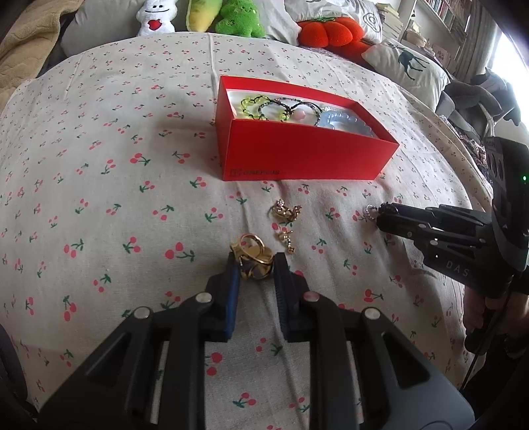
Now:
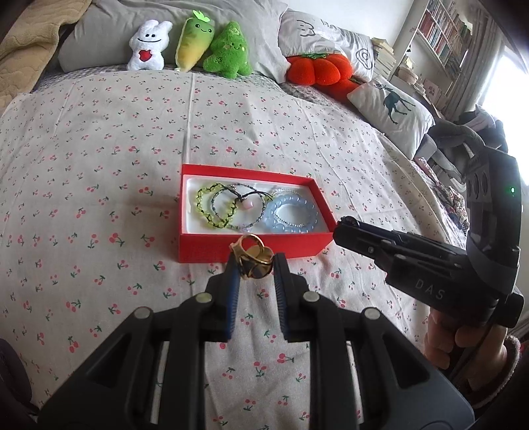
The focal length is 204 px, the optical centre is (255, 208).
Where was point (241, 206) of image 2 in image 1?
[292, 117]
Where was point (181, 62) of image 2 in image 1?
[192, 27]
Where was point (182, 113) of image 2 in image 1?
[204, 60]
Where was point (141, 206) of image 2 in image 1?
[171, 129]
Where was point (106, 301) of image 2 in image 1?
[121, 236]
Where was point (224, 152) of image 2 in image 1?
hidden
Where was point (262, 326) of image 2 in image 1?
[339, 254]
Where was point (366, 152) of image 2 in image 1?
[391, 101]
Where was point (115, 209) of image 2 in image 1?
[138, 133]
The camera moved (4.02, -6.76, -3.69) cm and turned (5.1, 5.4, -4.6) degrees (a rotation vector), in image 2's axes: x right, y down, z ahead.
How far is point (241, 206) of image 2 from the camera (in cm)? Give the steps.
Match in image 1: (292, 117)
Lens distortion: too large to triangulate
Estimated depth ≈ 22.6 cm
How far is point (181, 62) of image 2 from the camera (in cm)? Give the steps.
Match in image 1: (192, 27)
Lens distortion: too large to triangulate
Estimated depth ≈ 44.5 cm
